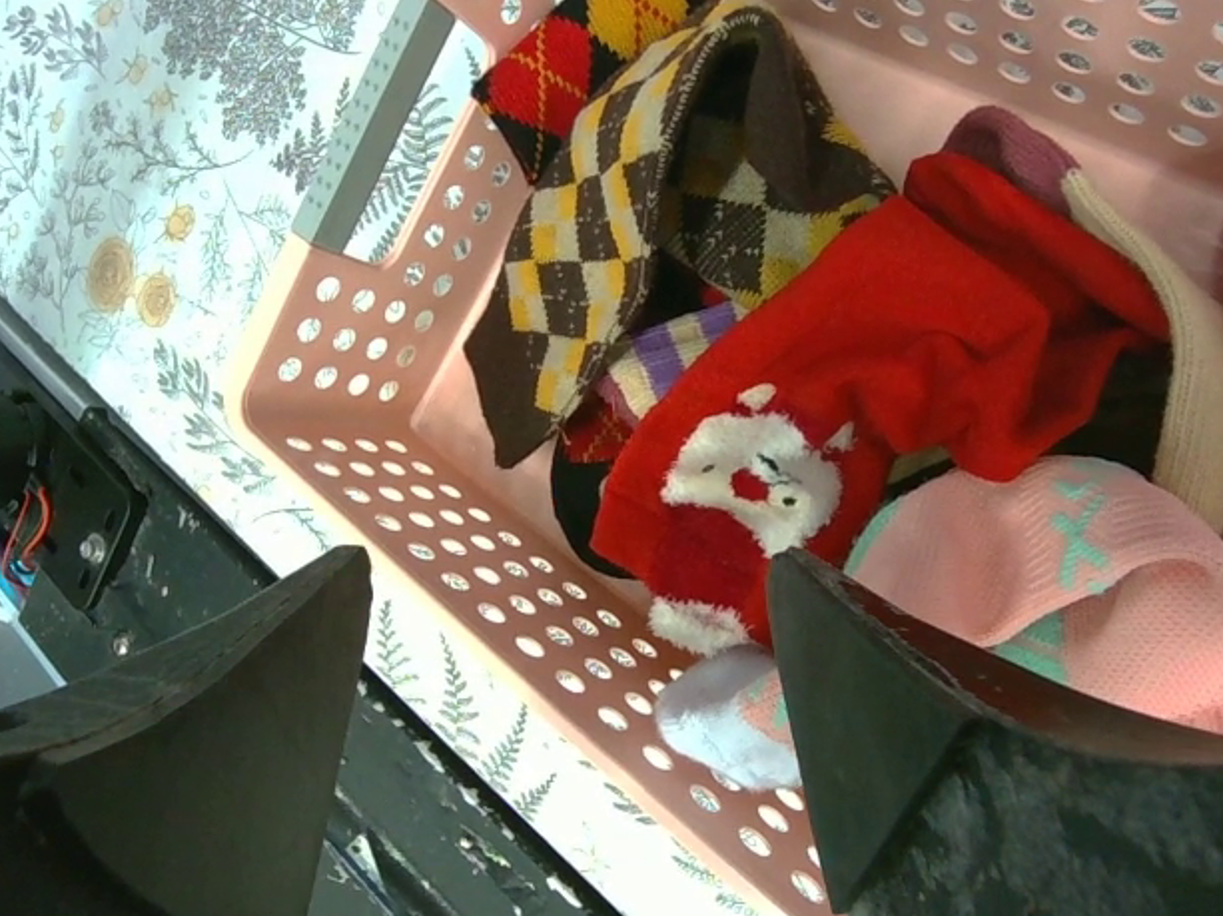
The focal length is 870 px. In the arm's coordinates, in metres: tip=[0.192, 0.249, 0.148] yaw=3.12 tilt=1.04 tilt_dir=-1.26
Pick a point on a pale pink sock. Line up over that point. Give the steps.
Pale pink sock: at (1060, 565)
Going straight down, the gripper lands at: (724, 554)
Offset right in the image ≈ 0.075 m
Offset up in the image ≈ -0.001 m
Image right, in the arm's axes = (cos(yaw), sin(yaw)) = (cos(3.12), sin(3.12)) = (-1.000, 0.022)
Image up, in the arm's axes = (-sin(yaw), cos(yaw)) = (-0.022, -1.000)
Move = offset right × image right + offset up × image up = 0.075 × (-1.000, 0.022) + (-0.001) × (-0.022, -1.000) = (-0.075, 0.003) m
Target = tip + move = (0.192, 0.249) + (-0.075, 0.003) = (0.117, 0.252) m
Distance to move = √((-0.075)² + 0.003²) = 0.075 m
Already lined up (within 0.02 m)? 0.075 ≥ 0.02, so no
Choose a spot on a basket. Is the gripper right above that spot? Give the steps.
Basket: at (1178, 70)
Going straight down, the gripper lands at: (724, 554)
Offset right in the image ≈ 0.103 m
Offset up in the image ≈ 0.106 m
Image right, in the arm's axes = (cos(yaw), sin(yaw)) = (cos(3.12), sin(3.12)) = (-1.000, 0.022)
Image up, in the arm's axes = (-sin(yaw), cos(yaw)) = (-0.022, -1.000)
Move = offset right × image right + offset up × image up = 0.103 × (-1.000, 0.022) + 0.106 × (-0.022, -1.000) = (-0.105, -0.104) m
Target = tip + move = (0.192, 0.249) + (-0.105, -0.104) = (0.087, 0.145) m
Distance to move = √((-0.105)² + (-0.104)²) = 0.148 m
Lined up (within 0.02 m)? 0.148 ≥ 0.02, so no
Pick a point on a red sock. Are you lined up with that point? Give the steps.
Red sock: at (954, 322)
Going straight down, the gripper lands at: (724, 554)
Offset right in the image ≈ 0.056 m
Offset up in the image ≈ 0.054 m
Image right, in the arm's axes = (cos(yaw), sin(yaw)) = (cos(3.12), sin(3.12)) = (-1.000, 0.022)
Image up, in the arm's axes = (-sin(yaw), cos(yaw)) = (-0.022, -1.000)
Move = offset right × image right + offset up × image up = 0.056 × (-1.000, 0.022) + 0.054 × (-0.022, -1.000) = (-0.057, -0.053) m
Target = tip + move = (0.192, 0.249) + (-0.057, -0.053) = (0.135, 0.196) m
Distance to move = √((-0.057)² + (-0.053)²) = 0.078 m
Lined up (within 0.02 m)? 0.078 ≥ 0.02, so no
